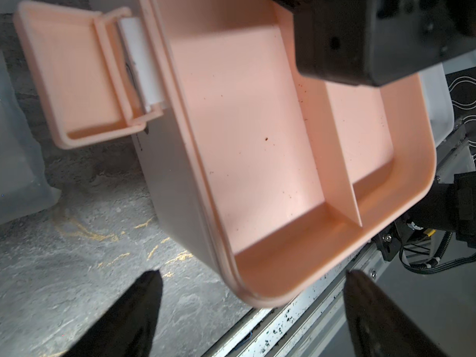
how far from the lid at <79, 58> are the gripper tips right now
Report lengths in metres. 0.104
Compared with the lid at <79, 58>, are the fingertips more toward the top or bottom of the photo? bottom
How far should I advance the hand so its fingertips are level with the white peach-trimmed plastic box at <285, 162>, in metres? 0.076
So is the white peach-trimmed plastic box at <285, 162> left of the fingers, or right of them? right
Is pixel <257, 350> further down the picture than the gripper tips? yes
